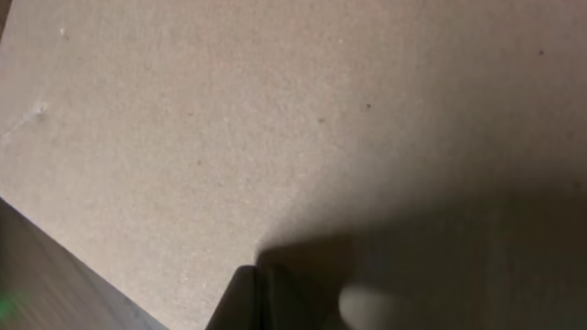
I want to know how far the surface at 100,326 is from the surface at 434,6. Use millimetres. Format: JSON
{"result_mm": 247}
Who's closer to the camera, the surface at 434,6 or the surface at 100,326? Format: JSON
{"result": "surface at 434,6"}
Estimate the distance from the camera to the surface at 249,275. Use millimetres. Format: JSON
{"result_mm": 86}
